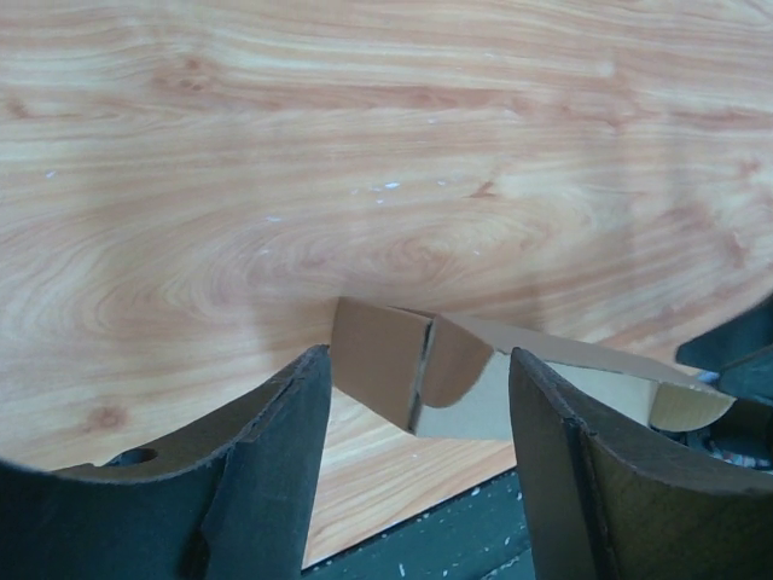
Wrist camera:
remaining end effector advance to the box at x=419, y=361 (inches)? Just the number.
1.6

